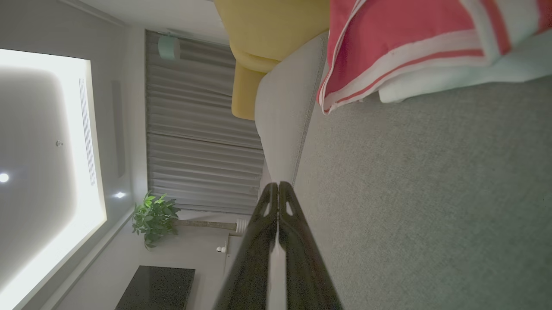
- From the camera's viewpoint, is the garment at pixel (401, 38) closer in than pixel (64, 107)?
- Yes
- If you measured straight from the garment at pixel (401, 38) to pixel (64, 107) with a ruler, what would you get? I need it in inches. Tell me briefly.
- The vector from the garment at pixel (401, 38) to pixel (64, 107) has a length of 133.1 in.
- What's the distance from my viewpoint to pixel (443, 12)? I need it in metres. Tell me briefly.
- The range from the camera to pixel (443, 12) is 0.104 m.
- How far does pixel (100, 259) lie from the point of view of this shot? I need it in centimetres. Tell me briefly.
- The distance from the camera to pixel (100, 259) is 273.9 cm.
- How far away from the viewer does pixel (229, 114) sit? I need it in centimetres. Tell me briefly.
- The camera is separated from pixel (229, 114) by 347.2 cm.
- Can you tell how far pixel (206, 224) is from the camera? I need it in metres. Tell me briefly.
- The z-distance from the camera to pixel (206, 224) is 3.508 m.
